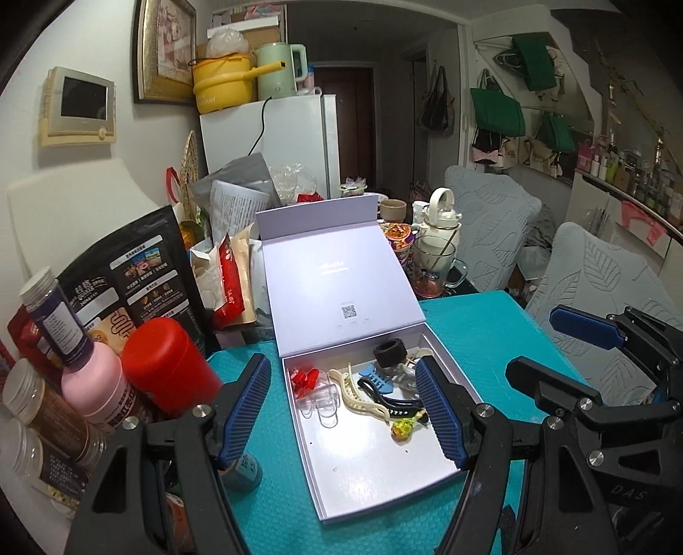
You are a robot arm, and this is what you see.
Determine the distance from the surface at (298, 385) to the surface at (272, 206). In millimeters, please. Roughly is fine.
=> From the surface at (298, 385) to the surface at (272, 206) it is 373 mm.
Quick sanity check: the surface at (358, 503) more than 100 mm out from the camera? True or false?
=> True
how far away is the surface at (519, 229) from the camera in this shot
In millimeters, please. Roughly is fine.
=> The z-distance from the camera to the surface at (519, 229) is 600 mm.
If you measured from the camera, would the surface at (272, 206) or the surface at (514, 315) be closer?
=> Of the surface at (272, 206) and the surface at (514, 315), the camera is closer to the surface at (514, 315).
Between the surface at (204, 176) and the surface at (245, 226), which is further from where the shot was taken?
=> Out of the surface at (245, 226) and the surface at (204, 176), the one further from the camera is the surface at (204, 176).
Checking: how far is the surface at (514, 315) from the surface at (519, 229)? In millimeters, please. Roughly is fine.
=> In the real scene, the surface at (514, 315) and the surface at (519, 229) are separated by 319 mm, point to point.
depth of the surface at (298, 385)
In millimeters, please. Roughly is fine.
=> The distance from the camera to the surface at (298, 385) is 341 mm.
